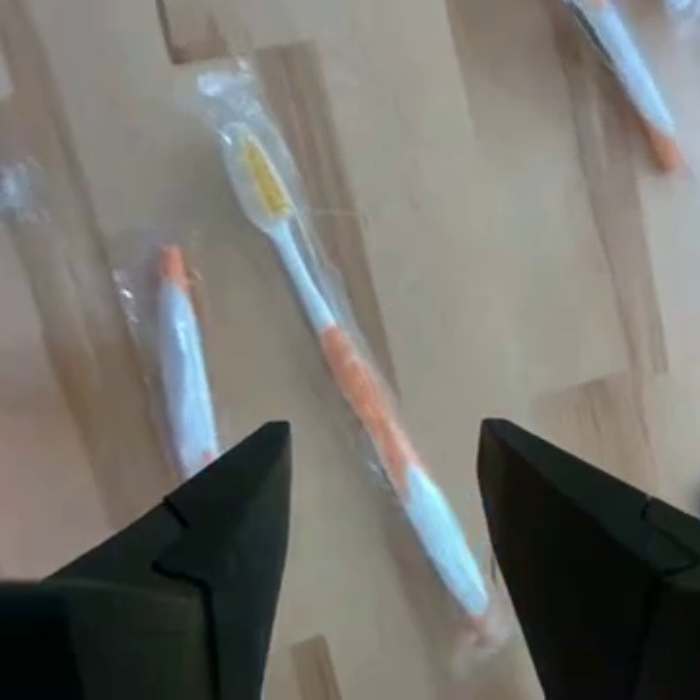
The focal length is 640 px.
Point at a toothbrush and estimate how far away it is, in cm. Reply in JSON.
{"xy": [271, 210], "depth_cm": 19.1}
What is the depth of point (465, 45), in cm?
20.0
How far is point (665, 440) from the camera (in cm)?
22.6
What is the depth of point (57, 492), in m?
0.184
